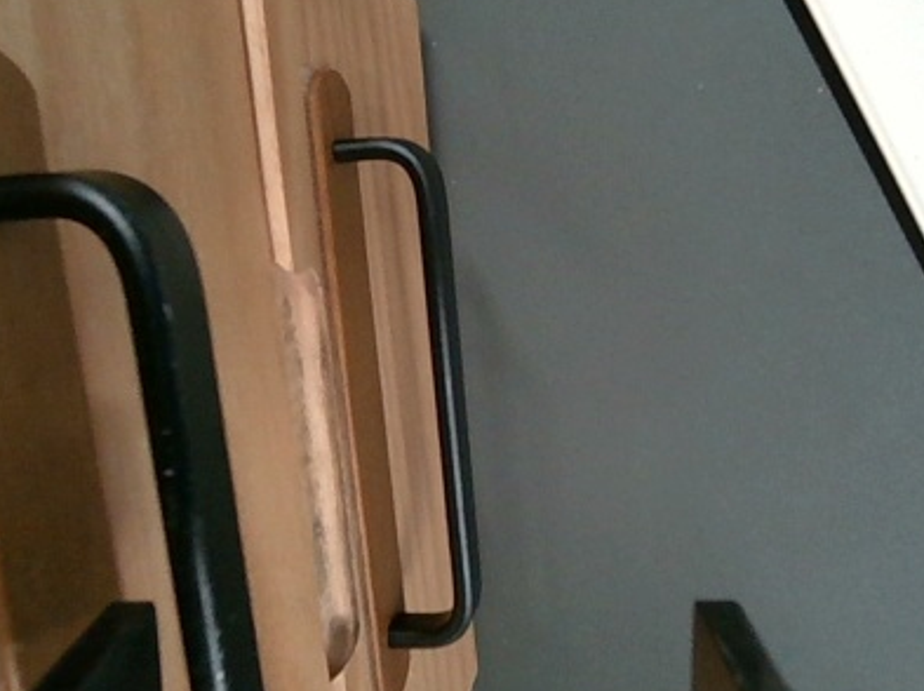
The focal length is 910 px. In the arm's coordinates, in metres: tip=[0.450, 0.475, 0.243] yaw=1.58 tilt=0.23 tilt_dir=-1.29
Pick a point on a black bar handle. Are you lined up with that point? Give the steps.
Black bar handle: pixel (121, 210)
Where the gripper would land: (582, 315)
Error right in the picture ≈ -0.037 m
Error up in the picture ≈ 0.071 m
Picture right, in the arm's axes = (cos(yaw), sin(yaw)) = (cos(1.58), sin(1.58)) = (-0.009, 1.000)
Picture up, in the arm's axes = (-sin(yaw), cos(yaw)) = (-1.000, -0.009)
Move = error right × picture right + error up × picture up = -0.037 × (-0.009, 1.000) + 0.071 × (-1.000, -0.009) = (-0.071, -0.038) m
Target = tip + move = (0.450, 0.475) + (-0.071, -0.038) = (0.379, 0.437) m
Length of the move = √((-0.071)² + (-0.038)²) = 0.081 m
Lined up (within 0.02 m)? 0.081 ≥ 0.02, so no
